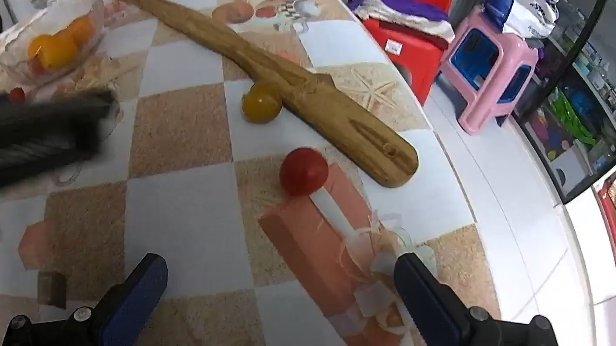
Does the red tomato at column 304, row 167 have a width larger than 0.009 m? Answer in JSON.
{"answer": true}
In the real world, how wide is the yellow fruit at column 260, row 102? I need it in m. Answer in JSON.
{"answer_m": 0.022}
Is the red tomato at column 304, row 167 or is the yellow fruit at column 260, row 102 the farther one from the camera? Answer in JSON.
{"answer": "yellow fruit"}
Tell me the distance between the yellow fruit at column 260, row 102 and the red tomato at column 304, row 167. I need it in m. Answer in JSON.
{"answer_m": 0.047}
